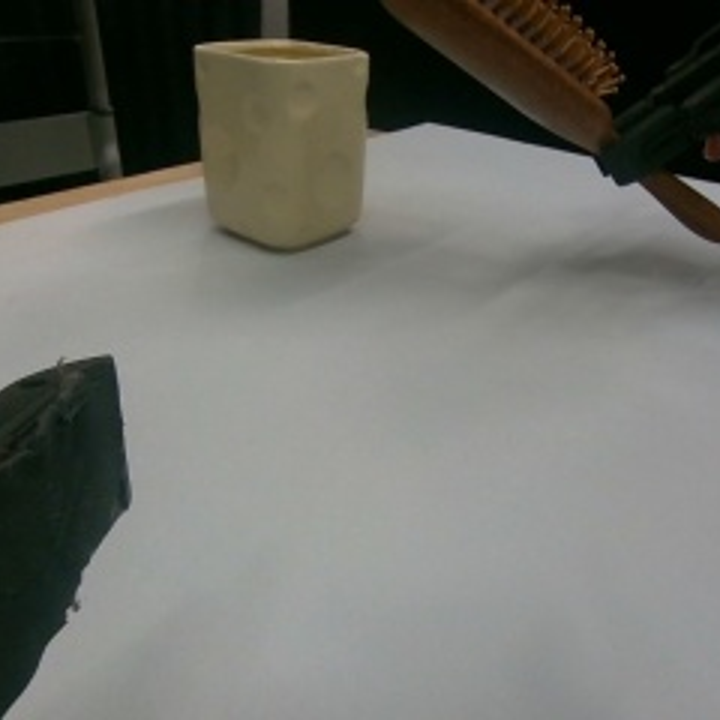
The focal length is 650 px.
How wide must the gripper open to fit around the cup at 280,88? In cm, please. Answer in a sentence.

The cup at 280,88 has a width of 9.7 centimetres.

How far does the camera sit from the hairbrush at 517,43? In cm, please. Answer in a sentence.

Along the camera's viewing axis, the hairbrush at 517,43 is 30.4 centimetres out.

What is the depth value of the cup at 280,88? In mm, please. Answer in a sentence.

In camera coordinates, the cup at 280,88 has a depth of 344 millimetres.

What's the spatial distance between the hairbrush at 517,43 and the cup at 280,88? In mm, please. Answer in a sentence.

The Euclidean distance from the hairbrush at 517,43 to the cup at 280,88 measures 124 millimetres.

